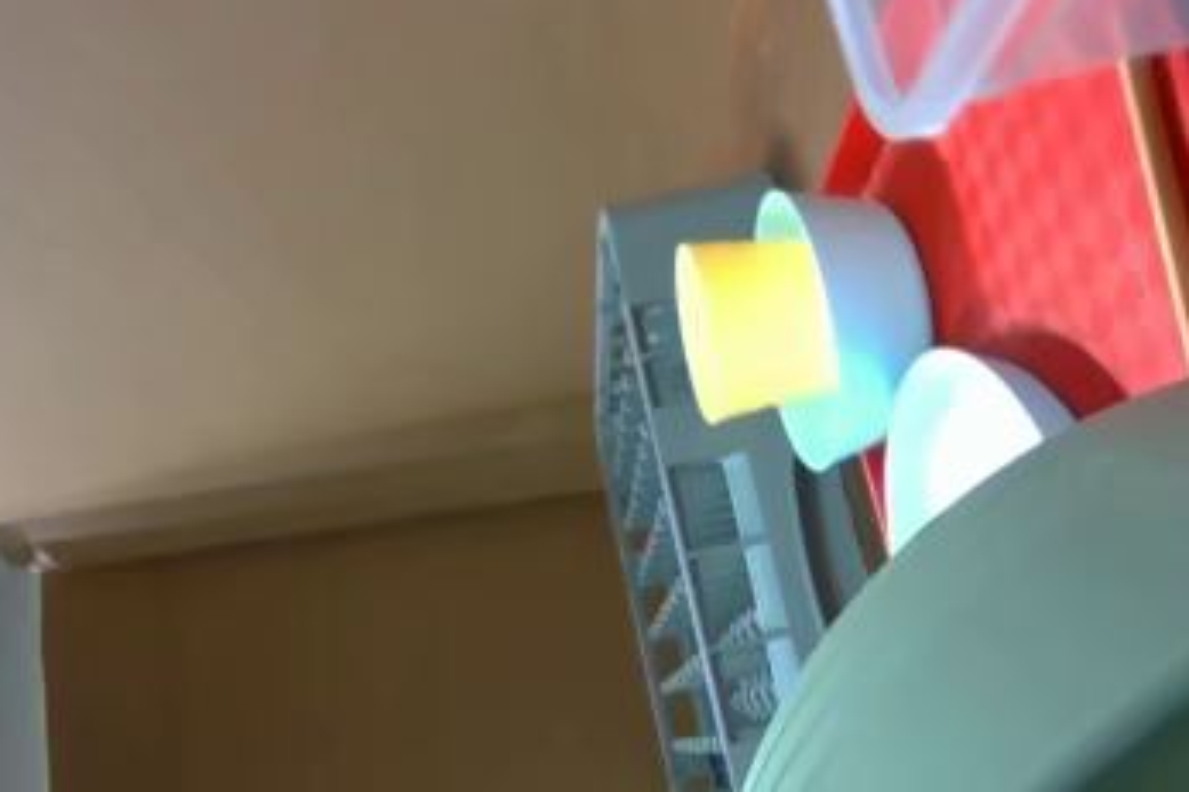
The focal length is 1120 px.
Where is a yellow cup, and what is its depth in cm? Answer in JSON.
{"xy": [748, 279], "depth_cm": 44.3}
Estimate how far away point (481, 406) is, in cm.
116.8
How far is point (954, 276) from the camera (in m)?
0.418
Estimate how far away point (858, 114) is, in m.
0.455
